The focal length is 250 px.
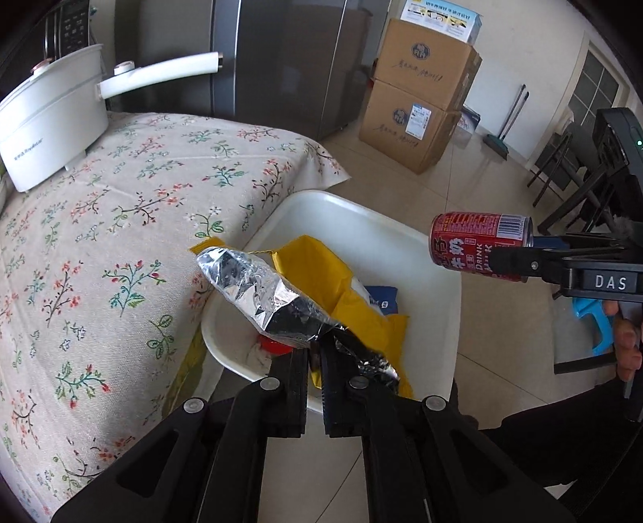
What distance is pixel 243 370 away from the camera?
0.461 ft

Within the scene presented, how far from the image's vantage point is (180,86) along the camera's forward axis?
381mm

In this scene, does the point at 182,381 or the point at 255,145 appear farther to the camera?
the point at 255,145

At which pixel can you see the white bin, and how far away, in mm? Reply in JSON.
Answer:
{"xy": [422, 249], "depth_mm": 290}

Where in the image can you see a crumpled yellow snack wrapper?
(281,301)

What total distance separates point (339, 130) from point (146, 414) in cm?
119.1

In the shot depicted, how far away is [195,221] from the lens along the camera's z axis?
0.573ft

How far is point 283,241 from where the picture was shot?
0.25m

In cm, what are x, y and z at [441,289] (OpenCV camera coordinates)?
(16.1, 2.2, 28.4)

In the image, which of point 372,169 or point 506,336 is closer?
point 506,336

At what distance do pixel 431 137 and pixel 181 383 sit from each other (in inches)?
40.26

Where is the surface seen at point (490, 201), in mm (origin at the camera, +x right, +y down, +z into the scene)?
(884, -352, 972)

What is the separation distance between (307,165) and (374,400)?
0.26 m

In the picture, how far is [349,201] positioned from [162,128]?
297 millimetres

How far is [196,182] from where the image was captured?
202mm

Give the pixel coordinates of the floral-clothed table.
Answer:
[100, 241]

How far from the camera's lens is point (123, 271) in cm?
14.0

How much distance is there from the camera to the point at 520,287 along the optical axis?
679 millimetres

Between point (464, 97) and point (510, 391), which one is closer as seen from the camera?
point (510, 391)

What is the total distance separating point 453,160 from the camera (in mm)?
1141
